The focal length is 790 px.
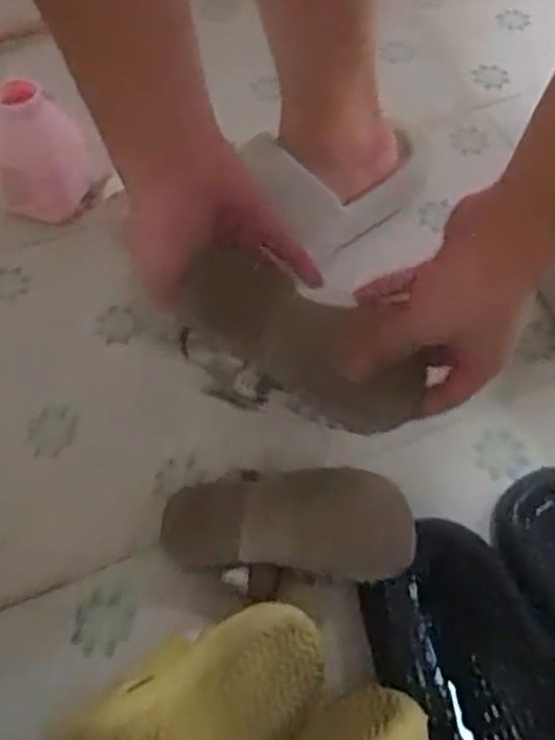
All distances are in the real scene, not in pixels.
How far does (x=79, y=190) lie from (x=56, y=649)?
379mm

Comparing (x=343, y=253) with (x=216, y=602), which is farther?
(x=343, y=253)

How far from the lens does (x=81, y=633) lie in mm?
514

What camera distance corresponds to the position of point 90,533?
55.2 cm

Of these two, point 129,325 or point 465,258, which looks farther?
point 129,325

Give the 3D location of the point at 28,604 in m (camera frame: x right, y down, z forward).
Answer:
(-0.160, 0.150, 0.525)

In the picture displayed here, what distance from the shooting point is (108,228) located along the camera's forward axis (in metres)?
0.67

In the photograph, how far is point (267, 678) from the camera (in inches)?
17.88

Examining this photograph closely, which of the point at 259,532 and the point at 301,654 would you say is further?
the point at 259,532

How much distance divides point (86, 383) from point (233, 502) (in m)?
0.17

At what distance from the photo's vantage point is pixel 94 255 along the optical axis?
0.67 m

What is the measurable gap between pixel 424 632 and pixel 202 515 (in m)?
0.15

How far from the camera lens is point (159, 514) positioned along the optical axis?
21.93 inches

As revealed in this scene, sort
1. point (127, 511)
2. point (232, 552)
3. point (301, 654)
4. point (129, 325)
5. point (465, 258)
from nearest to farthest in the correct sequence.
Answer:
point (465, 258)
point (301, 654)
point (232, 552)
point (127, 511)
point (129, 325)

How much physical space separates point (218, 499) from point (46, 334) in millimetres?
214

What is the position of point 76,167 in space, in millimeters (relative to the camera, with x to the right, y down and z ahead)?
(-175, -176, 679)

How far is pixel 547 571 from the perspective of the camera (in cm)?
51.9

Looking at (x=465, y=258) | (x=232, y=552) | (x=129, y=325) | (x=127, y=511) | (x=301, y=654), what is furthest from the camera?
(x=129, y=325)

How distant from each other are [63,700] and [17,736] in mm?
30

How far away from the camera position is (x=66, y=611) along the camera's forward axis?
52.2 cm

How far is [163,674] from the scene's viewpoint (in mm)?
462

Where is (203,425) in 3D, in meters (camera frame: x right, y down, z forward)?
(-0.055, 0.040, 0.594)

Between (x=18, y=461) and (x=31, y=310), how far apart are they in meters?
0.14
